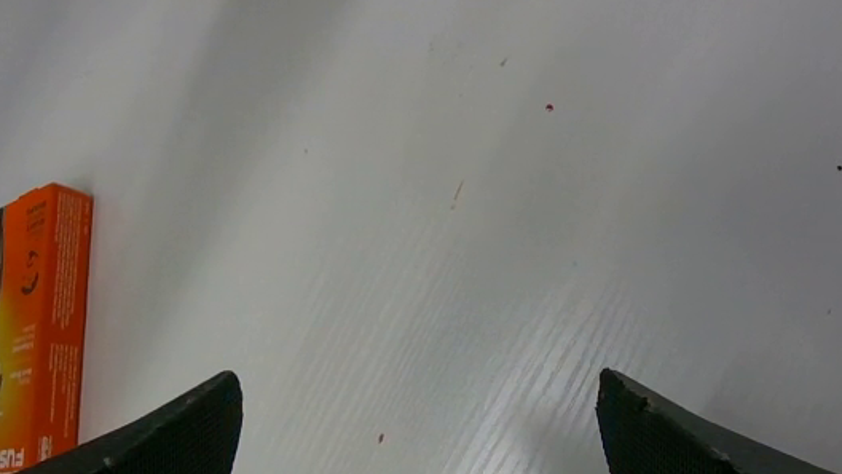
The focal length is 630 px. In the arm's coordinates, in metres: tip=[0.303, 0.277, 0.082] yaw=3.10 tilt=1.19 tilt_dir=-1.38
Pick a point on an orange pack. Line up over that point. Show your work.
Orange pack: at (10, 388)
Where the gripper would land: (524, 412)
Error right in the image ≈ -0.283 m
Error up in the image ≈ 0.024 m
Image right, in the arm's axes = (cos(yaw), sin(yaw)) = (cos(3.10), sin(3.10)) = (-0.999, 0.042)
Image up, in the arm's axes = (-sin(yaw), cos(yaw)) = (-0.042, -0.999)
Move = error right · image right + error up · image up = -0.283 · (-0.999, 0.042) + 0.024 · (-0.042, -0.999) = (0.282, -0.036) m
Target = tip + move = (0.303, 0.277) + (0.282, -0.036) = (0.585, 0.241) m
Distance to move = √(0.282² + (-0.036)²) = 0.284 m
Lined up before moving (within 0.02 m)? 0.284 ≥ 0.02, so no
